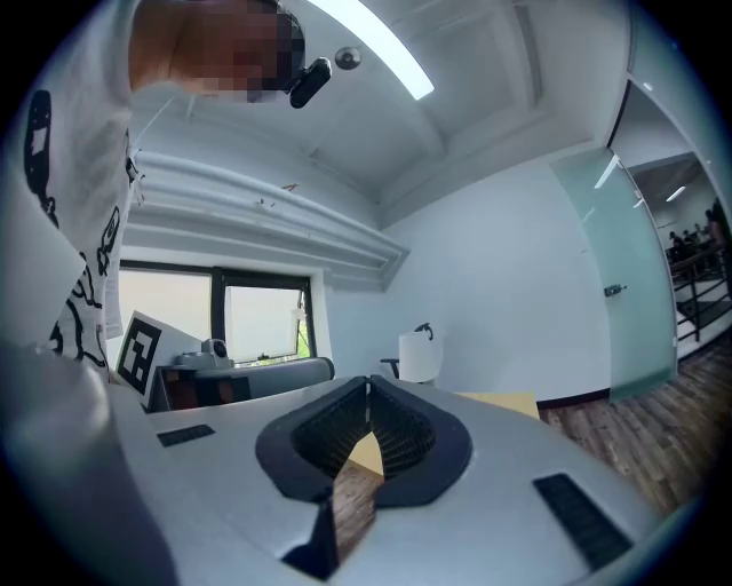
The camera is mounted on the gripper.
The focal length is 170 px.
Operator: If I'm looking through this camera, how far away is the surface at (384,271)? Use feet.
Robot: 7.8
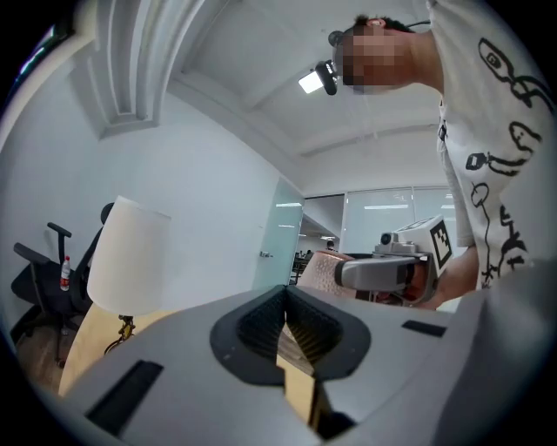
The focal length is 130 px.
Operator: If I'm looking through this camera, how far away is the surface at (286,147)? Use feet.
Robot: 8.3
